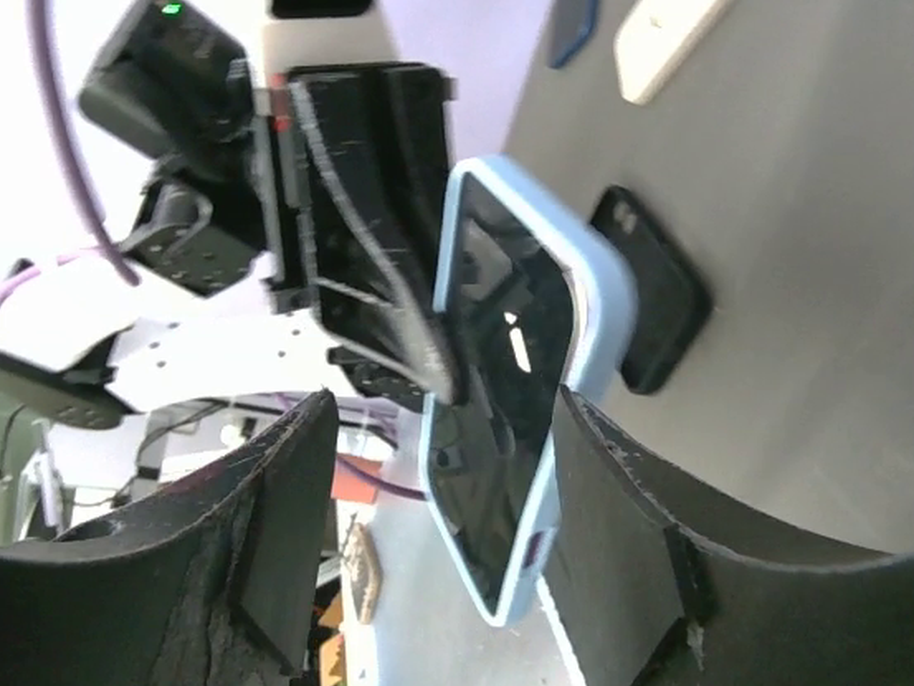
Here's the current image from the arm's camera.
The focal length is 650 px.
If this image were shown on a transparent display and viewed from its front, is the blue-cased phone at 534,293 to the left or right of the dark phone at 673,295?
left
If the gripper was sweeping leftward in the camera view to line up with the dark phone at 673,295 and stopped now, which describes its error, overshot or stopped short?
overshot
